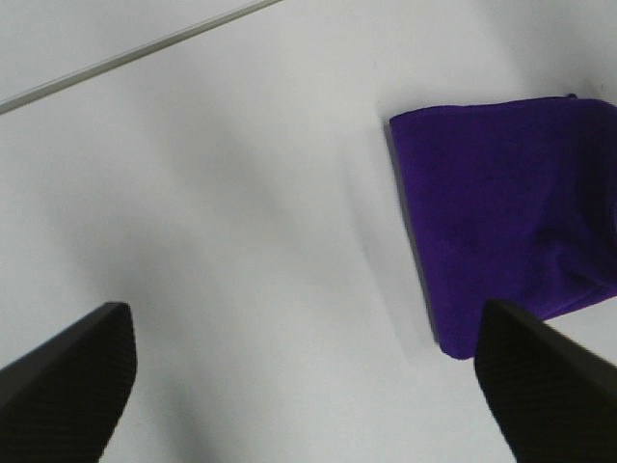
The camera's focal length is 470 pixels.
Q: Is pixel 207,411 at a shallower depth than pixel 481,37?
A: yes
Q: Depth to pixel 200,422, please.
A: around 27.2 centimeters
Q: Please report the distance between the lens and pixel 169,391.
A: around 27.1 centimeters
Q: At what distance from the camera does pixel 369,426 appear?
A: around 28.9 centimeters
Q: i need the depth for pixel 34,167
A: around 27.2 centimeters
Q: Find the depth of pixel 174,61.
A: around 29.5 centimeters
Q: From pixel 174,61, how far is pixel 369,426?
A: around 25.2 centimeters
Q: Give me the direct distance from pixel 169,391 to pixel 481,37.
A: around 30.8 centimeters
